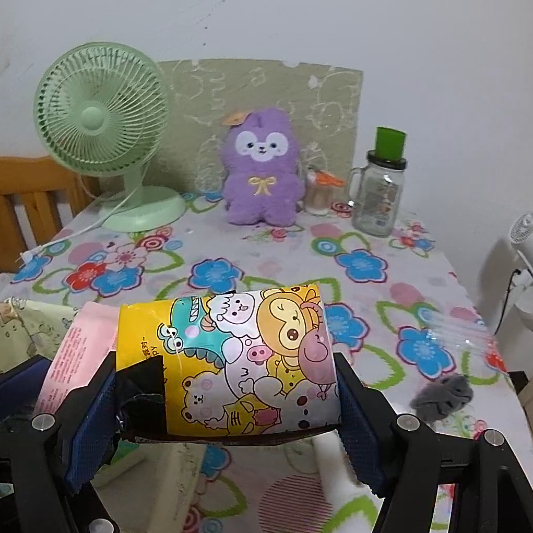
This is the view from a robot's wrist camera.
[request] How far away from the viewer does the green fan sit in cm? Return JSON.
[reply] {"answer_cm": 37.0}
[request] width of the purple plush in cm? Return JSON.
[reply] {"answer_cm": 12.0}
